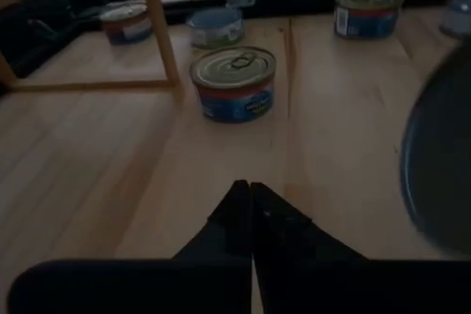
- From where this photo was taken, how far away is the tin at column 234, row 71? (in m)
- From the viewpoint of this photo, the tin at column 234, row 71 is 0.298 metres away.
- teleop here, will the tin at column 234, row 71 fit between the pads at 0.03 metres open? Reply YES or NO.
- NO
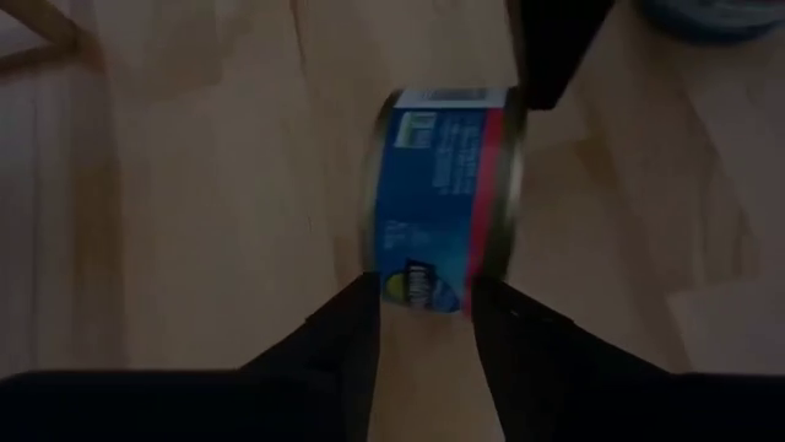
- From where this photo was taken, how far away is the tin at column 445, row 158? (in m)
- From the viewpoint of this photo, the tin at column 445, row 158 is 0.106 metres away.
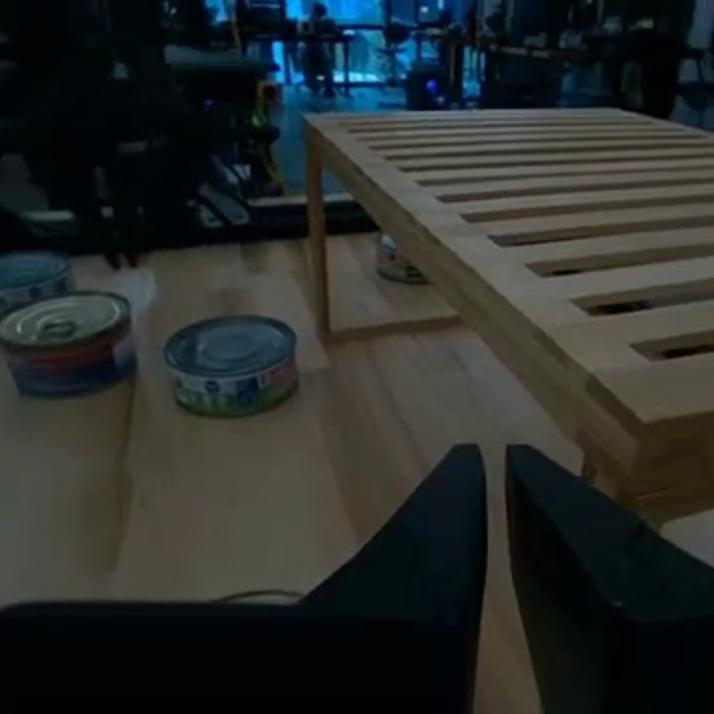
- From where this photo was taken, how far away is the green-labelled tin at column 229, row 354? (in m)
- From the viewpoint of this photo, the green-labelled tin at column 229, row 354 is 0.421 metres away.
